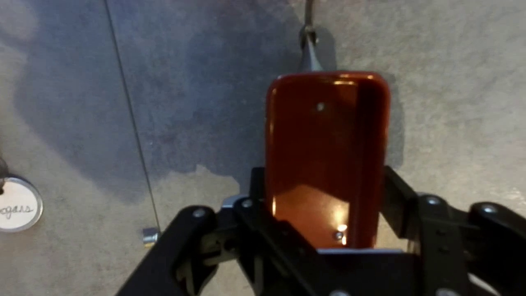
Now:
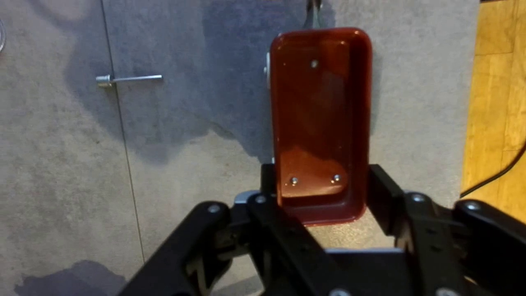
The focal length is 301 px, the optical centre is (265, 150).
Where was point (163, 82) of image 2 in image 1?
hidden
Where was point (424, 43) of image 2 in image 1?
[487, 170]
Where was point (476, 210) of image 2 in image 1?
on the gripper
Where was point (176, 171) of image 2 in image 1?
out of view
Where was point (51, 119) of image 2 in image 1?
[96, 277]
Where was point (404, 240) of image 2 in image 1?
on the gripper
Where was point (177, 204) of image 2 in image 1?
out of view
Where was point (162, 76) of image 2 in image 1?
hidden
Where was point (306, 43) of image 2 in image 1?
moved
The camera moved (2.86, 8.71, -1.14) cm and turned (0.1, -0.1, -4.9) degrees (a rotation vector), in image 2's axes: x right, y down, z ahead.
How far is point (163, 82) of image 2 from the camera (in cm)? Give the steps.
Same point in image 1: hidden, so can't triangulate
Depth ≈ 18.7 cm
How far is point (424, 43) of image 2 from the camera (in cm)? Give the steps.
Same point in image 1: (487, 170)
Lens distortion: small
Corrected for the turn = (487, 170) rotated by (-0.1, 0.1, 4.9) degrees = (485, 189)
Shift in y = 189 - 43 = 146 px
Pixels from centre = 189 - 150 = 39 px
Depth = (focal length * move down - pixels from centre * move ahead) / shift = (301 * 8.71 - 39 * (-1.14)) / 146 = (2621.71 - (-44.46)) / 146 = 2666.17 / 146 = 18.3 cm
